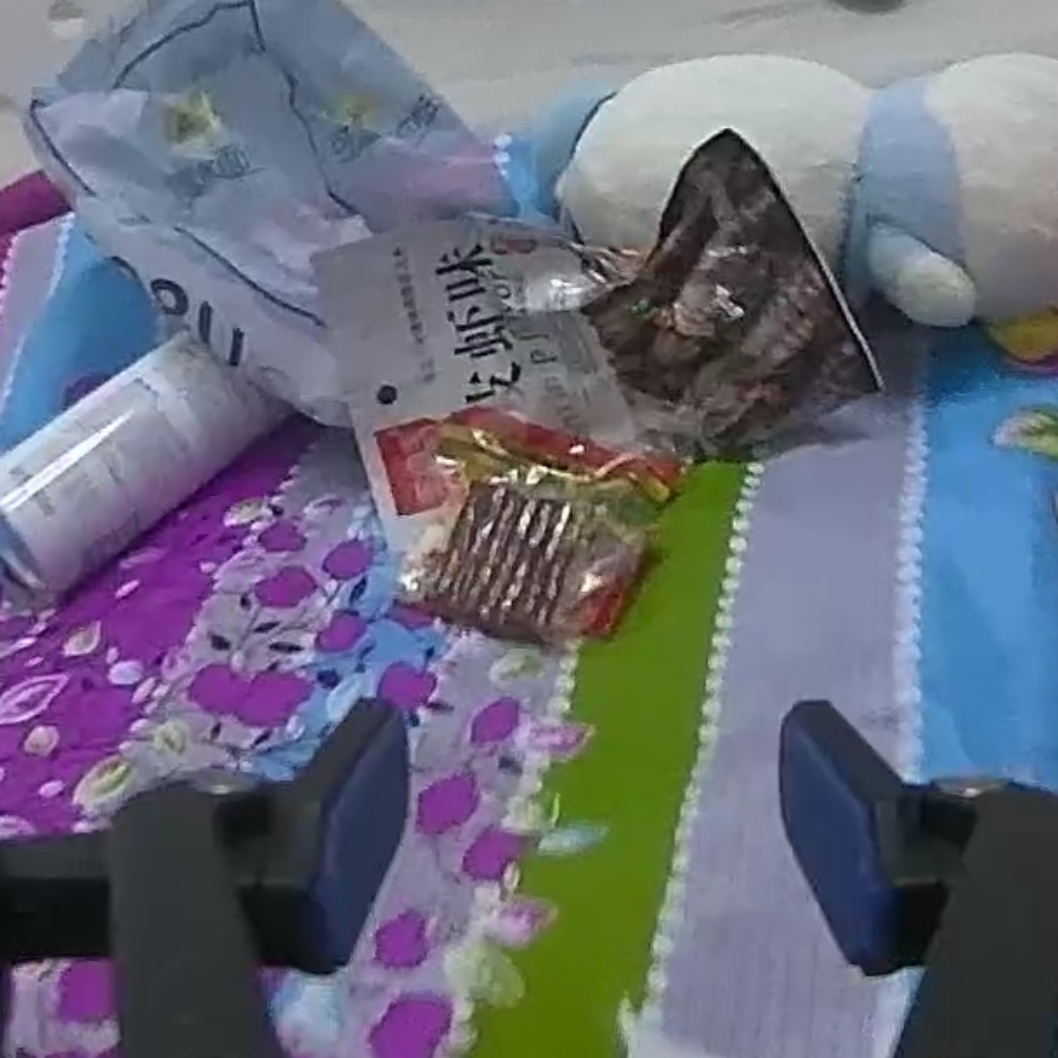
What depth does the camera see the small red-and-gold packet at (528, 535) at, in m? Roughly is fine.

0.44 meters

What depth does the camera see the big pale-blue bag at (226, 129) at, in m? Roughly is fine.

0.51 meters

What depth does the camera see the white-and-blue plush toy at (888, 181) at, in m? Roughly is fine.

0.46 meters

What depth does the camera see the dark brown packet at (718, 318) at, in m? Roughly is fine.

0.45 meters

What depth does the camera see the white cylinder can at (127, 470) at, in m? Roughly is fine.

0.47 meters

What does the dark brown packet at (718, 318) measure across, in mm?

84 millimeters

